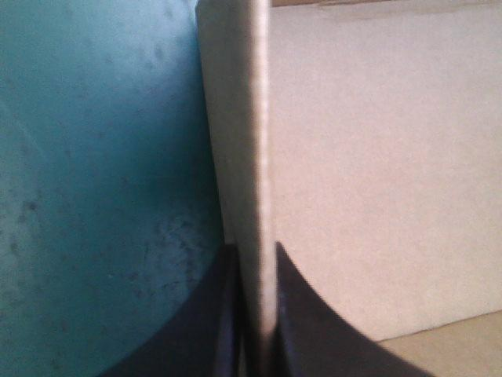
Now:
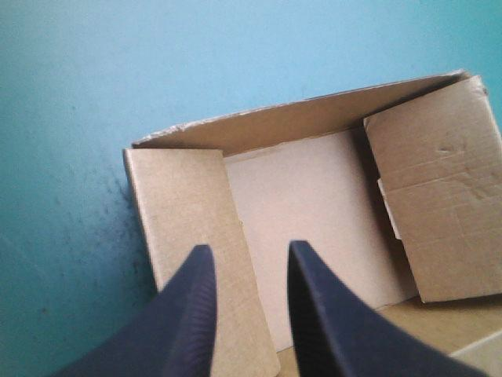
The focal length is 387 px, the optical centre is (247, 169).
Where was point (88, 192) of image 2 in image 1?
[127, 12]
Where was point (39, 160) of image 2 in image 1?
out of view
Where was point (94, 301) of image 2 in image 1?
[121, 207]
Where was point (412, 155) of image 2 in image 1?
out of view
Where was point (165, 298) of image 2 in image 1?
on the gripper
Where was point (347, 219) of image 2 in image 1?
out of view
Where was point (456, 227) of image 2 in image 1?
out of view
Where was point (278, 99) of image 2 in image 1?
out of view
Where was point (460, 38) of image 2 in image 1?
out of view
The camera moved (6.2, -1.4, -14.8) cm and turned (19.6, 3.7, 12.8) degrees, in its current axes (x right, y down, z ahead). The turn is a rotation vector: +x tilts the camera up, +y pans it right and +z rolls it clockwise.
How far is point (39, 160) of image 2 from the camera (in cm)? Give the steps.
Same point in image 1: out of view, so can't triangulate
Depth by eye ≈ 31.6 cm
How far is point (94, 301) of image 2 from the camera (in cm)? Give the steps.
Same point in image 1: (121, 207)
Lens distortion: small
With the camera's turn undone = (121, 207) rotated by (-19.6, -3.7, -12.8) degrees = (106, 389)
Parallax in y = 389 − 301 = 88 px
Pixels from centre = 389 − 169 = 220 px
Depth = (focal length × move down − pixels from centre × move ahead) ÷ parallax = (387 × (-1.4) − 220 × (-14.8)) ÷ 88 = (-541.8 − (-3256)) ÷ 88 = 2714.2 ÷ 88 = 30.8 cm
